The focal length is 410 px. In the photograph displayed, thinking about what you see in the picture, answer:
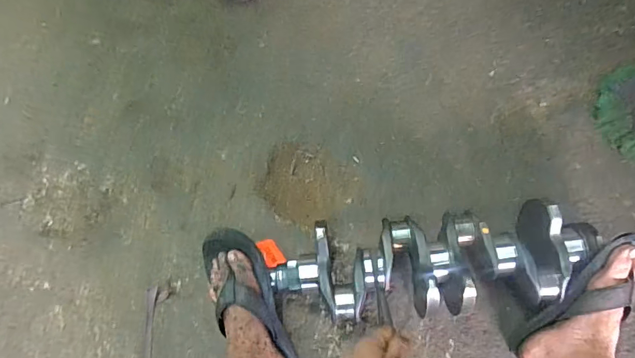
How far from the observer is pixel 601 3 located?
3.153ft

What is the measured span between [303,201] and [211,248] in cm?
22.8

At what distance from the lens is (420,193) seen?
2.595 feet

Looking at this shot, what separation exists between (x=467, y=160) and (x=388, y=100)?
8.06 inches

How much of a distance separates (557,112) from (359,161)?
0.426m

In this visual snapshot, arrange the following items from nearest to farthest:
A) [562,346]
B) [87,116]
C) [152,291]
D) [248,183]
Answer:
[562,346]
[152,291]
[248,183]
[87,116]

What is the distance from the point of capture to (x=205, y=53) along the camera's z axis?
96.2 cm

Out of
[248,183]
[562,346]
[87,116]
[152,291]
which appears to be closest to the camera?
[562,346]

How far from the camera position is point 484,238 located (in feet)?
2.092

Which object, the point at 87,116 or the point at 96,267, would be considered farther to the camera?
the point at 87,116

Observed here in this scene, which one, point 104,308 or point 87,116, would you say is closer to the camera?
point 104,308

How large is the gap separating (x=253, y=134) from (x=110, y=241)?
342mm

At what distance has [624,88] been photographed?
849mm

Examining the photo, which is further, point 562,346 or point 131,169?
point 131,169

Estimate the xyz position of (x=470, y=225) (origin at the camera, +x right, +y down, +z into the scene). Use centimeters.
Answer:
(24.2, 7.4, 65.4)

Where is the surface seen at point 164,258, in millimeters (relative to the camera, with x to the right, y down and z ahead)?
(-279, 145, 757)

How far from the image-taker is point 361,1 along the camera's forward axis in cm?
100.6

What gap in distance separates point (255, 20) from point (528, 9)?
2.114 ft

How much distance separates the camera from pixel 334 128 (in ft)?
2.824

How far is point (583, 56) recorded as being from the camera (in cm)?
90.0

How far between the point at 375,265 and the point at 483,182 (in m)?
0.311

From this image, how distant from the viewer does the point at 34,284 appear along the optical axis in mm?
757

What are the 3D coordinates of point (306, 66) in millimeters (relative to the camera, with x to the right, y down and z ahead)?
(-24, -252, 925)
